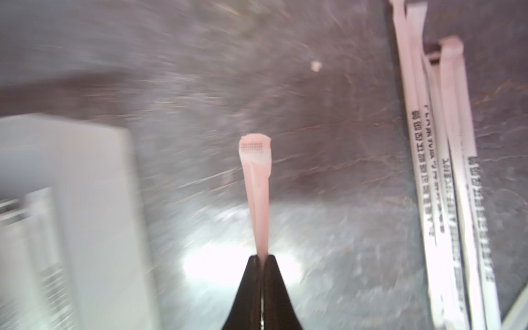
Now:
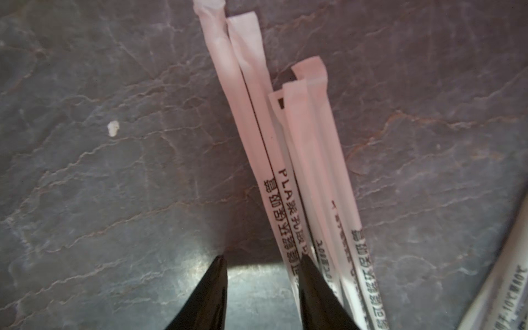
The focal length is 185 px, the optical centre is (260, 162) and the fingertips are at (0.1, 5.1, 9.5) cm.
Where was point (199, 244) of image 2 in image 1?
[354, 152]
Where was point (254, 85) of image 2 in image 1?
[415, 49]
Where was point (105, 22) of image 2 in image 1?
[327, 3]
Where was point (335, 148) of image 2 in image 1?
[464, 97]
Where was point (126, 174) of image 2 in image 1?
[317, 96]
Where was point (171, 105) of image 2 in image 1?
[355, 57]
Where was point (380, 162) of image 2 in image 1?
[491, 114]
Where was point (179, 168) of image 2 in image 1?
[351, 98]
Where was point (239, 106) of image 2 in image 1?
[405, 59]
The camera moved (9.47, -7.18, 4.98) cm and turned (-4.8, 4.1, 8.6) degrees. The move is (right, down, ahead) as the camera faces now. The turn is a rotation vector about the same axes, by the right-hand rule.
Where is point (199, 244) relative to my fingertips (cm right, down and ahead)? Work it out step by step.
In image 1: (354, 152)
Lens distortion: small
With the camera's turn undone = (354, 152) rotated by (4.8, -4.1, -8.6) degrees = (335, 124)
Parallax in x = 335 - 199 = 136 px
Pixels from centre = 335 - 260 = 75 px
Depth = (focal length × move right - pixels from centre × move ahead) / parallax = (185 × 9.47 - 75 × 4.98) / 136 = (1751.95 - 373.5) / 136 = 1378.45 / 136 = 10.1 cm
Right of the camera ≈ -3.4 cm
Down from the camera ≈ 4.1 cm
From the fingertips = (right, down, depth) - fingertips = (-3.4, 4.1, 10.1) - (0.1, 5.1, 9.5) = (-3.5, -1.0, 0.6) cm
If I closed now, would that point be between the fingertips? maybe
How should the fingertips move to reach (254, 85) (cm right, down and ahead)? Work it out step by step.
In image 1: (415, 49)
Lens distortion: small
With the camera's turn undone = (415, 49) rotated by (4.8, -4.1, -8.6) degrees = (383, 12)
Parallax in x = 383 - 254 = 129 px
Pixels from centre = 383 - 260 = 123 px
Depth = (focal length × move right - pixels from centre × move ahead) / parallax = (185 × 9.47 - 123 × 4.98) / 129 = (1751.95 - 612.54) / 129 = 1139.41 / 129 = 8.8 cm
Right of the camera ≈ -0.3 cm
Down from the camera ≈ -3.4 cm
From the fingertips = (right, down, depth) - fingertips = (-0.3, -3.4, 8.8) - (0.1, 5.1, 9.5) = (-0.4, -8.5, -0.7) cm
If I closed now, would that point be between the fingertips? no
